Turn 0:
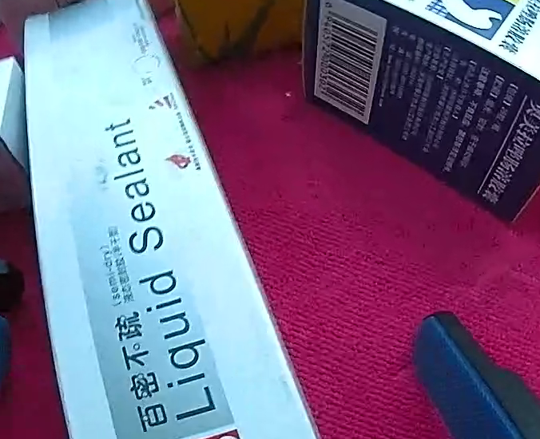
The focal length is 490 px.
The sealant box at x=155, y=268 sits 98 mm from the camera.
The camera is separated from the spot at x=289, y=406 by 84 mm.
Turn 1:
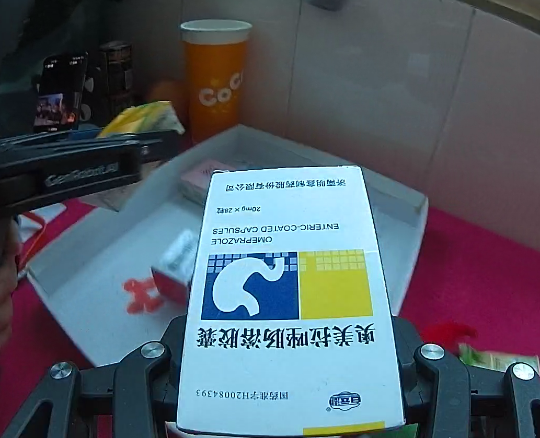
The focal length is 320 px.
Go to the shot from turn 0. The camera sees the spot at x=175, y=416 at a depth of 83 mm.
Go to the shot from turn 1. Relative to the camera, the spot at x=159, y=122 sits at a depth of 185 mm.
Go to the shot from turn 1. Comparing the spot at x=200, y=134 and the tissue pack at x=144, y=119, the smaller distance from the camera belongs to the tissue pack at x=144, y=119.
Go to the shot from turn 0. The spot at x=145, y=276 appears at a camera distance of 97 mm.
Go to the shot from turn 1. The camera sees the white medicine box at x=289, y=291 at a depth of 77 mm.
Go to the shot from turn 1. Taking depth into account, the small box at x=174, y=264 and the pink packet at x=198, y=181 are 116 mm apart.
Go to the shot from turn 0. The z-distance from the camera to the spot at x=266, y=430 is 82 mm.
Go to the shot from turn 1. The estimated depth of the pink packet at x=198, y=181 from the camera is 319 mm.
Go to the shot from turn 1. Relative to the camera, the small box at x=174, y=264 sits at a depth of 227 mm.
